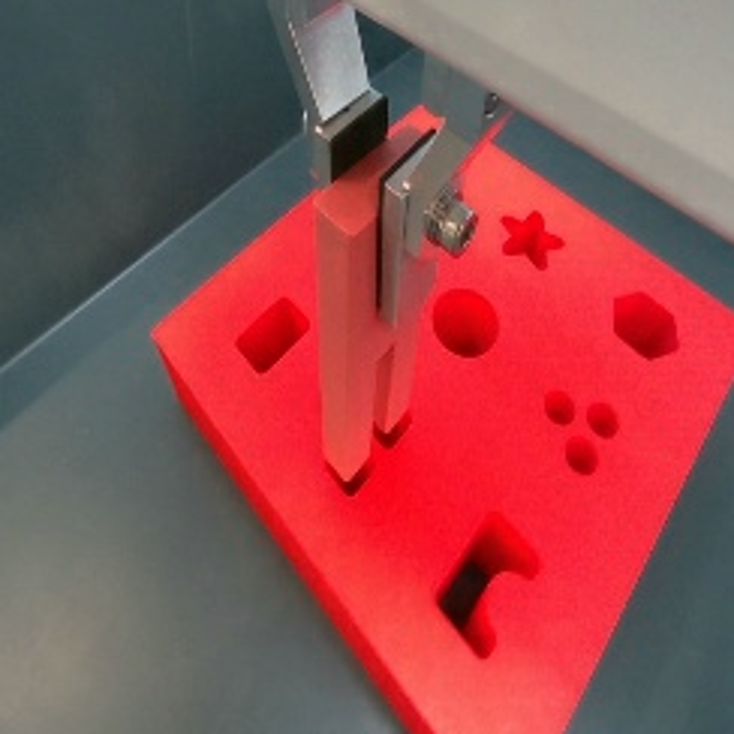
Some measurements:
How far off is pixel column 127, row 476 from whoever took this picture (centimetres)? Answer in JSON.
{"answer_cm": 26.1}
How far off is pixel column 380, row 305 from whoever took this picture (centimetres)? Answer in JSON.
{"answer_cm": 14.4}
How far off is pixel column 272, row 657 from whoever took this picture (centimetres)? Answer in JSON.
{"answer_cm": 22.3}
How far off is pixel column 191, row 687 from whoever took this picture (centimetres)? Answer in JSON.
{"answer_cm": 21.6}
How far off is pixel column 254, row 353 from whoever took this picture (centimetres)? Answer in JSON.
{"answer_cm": 25.8}
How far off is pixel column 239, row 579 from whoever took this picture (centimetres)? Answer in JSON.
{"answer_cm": 23.8}
